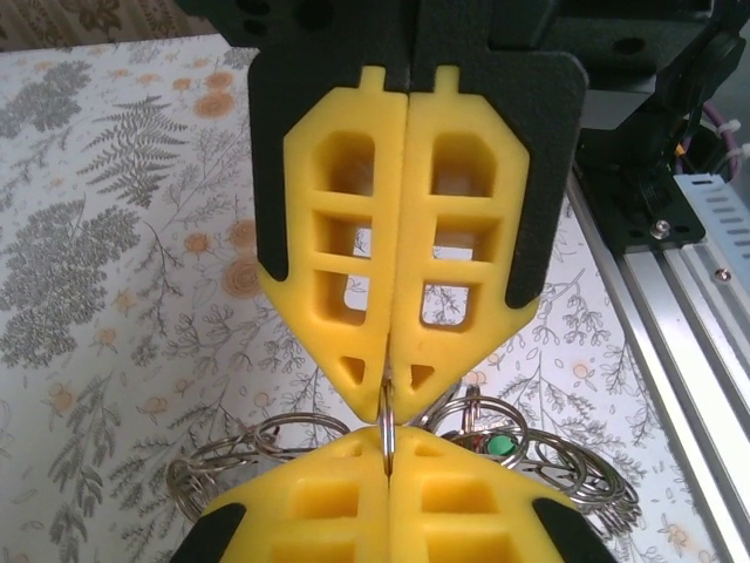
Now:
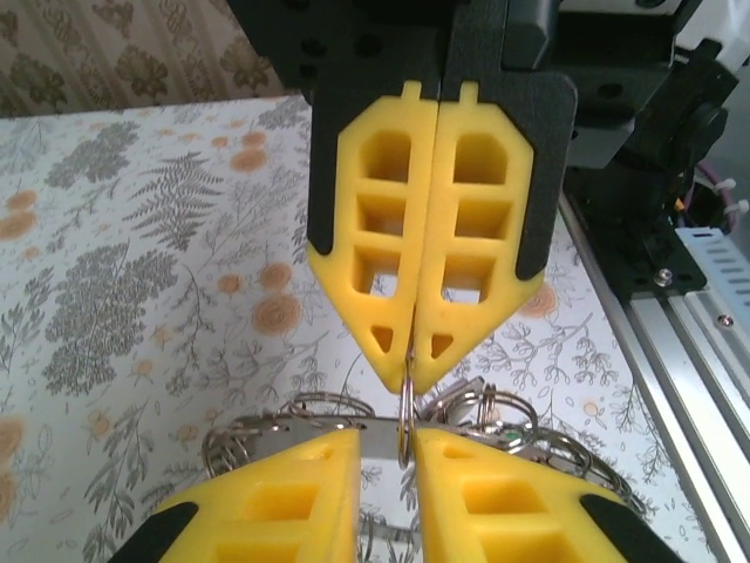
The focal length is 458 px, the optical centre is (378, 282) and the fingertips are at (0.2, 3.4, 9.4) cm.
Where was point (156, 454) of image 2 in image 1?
[123, 428]
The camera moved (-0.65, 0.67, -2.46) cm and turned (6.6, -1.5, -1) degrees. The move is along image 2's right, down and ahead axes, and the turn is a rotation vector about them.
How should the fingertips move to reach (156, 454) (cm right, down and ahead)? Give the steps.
In image 1: (123, 428)
Lens distortion: small
Without the rotation = (123, 428) rotated by (-6.6, 1.5, 1) degrees = (125, 481)
Parallax in x = 125 - 156 = -31 px
Pixels from centre = 125 - 378 = -253 px
Depth = (focal length * move right - pixels from centre * move ahead) / parallax = (458 * (-0.65) - (-253) * (-2.46)) / (-31) = (-297.7 - 622.38) / (-31) = -920.08 / (-31) = 29.7 cm
Right of the camera ≈ -14.6 cm
Down from the camera ≈ 11.3 cm
From the fingertips = (right, down, depth) - fingertips = (-14.6, 11.3, 29.7) - (0.2, 3.4, 9.4) = (-14.8, 7.9, 20.3) cm
Would the fingertips close on that exact spot? no
